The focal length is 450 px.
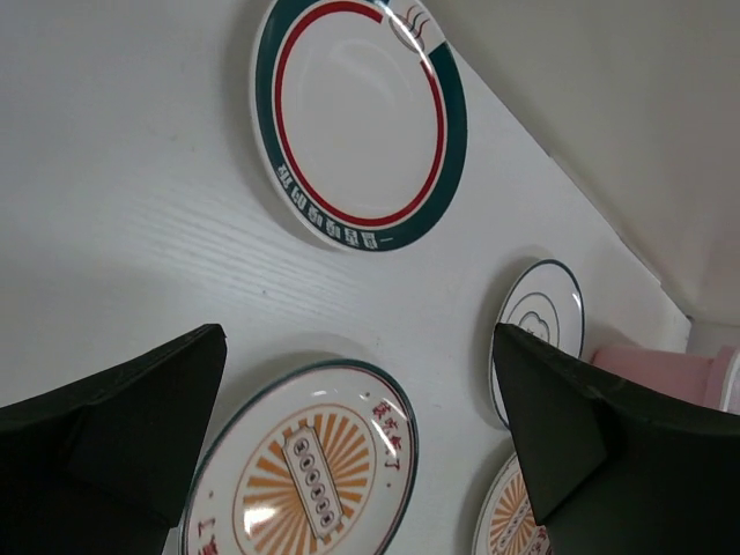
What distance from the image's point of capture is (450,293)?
0.378 metres

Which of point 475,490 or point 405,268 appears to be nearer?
point 405,268

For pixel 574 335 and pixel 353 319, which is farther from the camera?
pixel 574 335

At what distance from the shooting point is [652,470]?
0.063 m

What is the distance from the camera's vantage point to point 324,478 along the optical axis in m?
0.308

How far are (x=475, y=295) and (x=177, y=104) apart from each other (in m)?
0.277

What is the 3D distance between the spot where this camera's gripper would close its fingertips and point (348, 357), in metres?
0.169

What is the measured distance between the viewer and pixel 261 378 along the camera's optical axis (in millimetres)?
271

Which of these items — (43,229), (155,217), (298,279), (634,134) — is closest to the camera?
(43,229)

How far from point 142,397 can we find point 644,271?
2.401 feet

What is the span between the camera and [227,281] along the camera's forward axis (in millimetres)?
252

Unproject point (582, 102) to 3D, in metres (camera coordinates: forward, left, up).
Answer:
(0.381, -0.177, 0.154)

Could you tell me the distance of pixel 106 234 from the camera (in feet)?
0.695

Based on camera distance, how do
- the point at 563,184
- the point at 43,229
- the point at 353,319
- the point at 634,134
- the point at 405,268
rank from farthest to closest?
the point at 563,184, the point at 634,134, the point at 405,268, the point at 353,319, the point at 43,229

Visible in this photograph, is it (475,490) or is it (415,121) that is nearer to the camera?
(415,121)

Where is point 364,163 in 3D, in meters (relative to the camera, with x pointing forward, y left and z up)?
(0.305, 0.006, 0.081)

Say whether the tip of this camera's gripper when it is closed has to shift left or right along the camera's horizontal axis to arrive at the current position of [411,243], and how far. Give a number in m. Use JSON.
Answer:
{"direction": "right", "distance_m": 0.032}

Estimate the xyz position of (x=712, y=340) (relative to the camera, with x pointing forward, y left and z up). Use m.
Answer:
(0.882, -0.669, -0.111)

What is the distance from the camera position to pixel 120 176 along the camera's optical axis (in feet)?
0.699

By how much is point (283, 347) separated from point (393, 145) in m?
0.159

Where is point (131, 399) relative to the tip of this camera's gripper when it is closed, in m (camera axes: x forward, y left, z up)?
(-0.058, 0.043, -0.007)

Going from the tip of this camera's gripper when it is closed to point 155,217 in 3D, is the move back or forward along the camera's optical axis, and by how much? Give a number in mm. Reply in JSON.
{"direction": "forward", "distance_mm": 76}

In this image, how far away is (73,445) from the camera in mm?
74

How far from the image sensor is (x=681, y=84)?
33.0 cm

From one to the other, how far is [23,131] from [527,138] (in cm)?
39.1

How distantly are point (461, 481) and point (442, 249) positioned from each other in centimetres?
22.0

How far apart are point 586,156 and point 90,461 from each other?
0.490m
